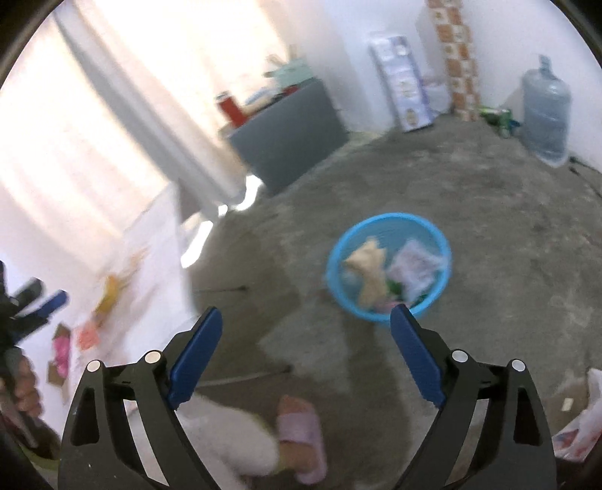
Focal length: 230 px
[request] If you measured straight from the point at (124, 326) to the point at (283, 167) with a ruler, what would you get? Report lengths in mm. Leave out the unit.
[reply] 951
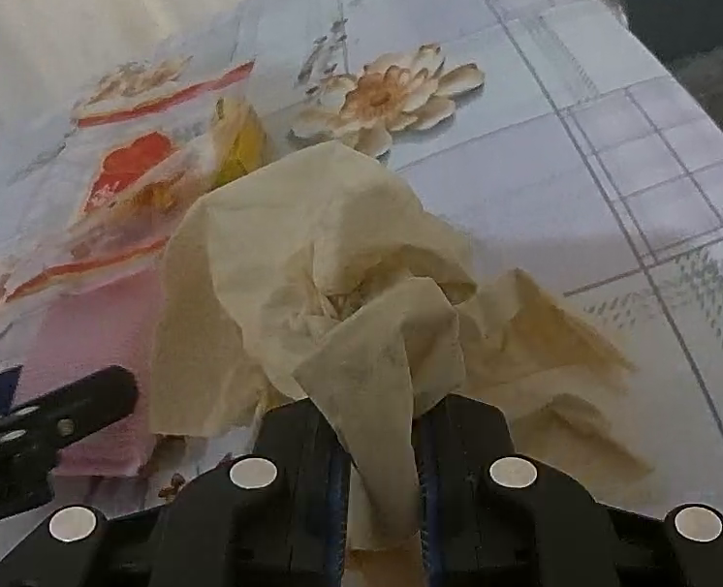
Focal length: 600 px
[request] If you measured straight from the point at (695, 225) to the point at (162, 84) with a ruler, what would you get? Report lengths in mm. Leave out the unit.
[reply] 434
